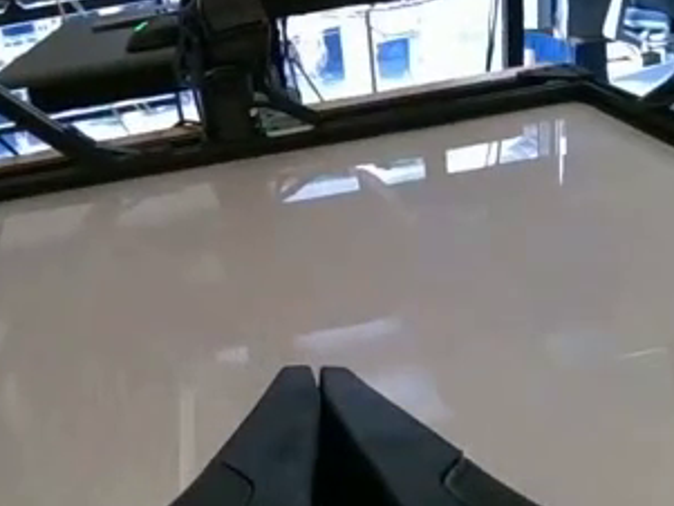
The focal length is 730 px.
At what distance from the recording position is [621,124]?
71.5 centimetres

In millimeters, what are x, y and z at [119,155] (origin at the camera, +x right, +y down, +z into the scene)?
(-229, -102, 750)

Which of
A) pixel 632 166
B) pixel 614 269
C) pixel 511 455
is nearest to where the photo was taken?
pixel 511 455

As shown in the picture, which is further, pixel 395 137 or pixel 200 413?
pixel 395 137

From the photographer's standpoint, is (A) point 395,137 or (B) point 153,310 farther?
(A) point 395,137

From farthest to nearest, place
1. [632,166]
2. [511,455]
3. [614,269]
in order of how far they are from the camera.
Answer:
[632,166] > [614,269] > [511,455]

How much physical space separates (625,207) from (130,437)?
15.14 inches

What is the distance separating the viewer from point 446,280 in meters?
0.48

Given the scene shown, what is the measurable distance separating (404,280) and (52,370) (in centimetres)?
23.0

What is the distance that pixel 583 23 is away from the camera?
2965 millimetres

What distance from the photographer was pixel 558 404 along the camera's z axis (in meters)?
0.36

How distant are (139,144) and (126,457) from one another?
50.4 cm

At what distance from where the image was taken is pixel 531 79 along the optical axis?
844 millimetres

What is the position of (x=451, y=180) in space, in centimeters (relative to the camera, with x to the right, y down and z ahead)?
(9.4, -6.1, 63.3)

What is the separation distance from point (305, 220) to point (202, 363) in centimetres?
20.2

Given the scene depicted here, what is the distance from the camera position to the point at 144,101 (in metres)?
1.08

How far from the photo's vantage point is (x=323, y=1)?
106.8 cm

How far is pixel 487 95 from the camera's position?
805 mm

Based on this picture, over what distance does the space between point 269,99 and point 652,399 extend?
51.5cm

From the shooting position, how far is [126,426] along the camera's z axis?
0.37 meters

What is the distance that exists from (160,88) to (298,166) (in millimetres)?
463

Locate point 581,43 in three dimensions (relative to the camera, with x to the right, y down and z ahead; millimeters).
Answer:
(933, -810, 2981)

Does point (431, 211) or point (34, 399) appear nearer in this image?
point (34, 399)
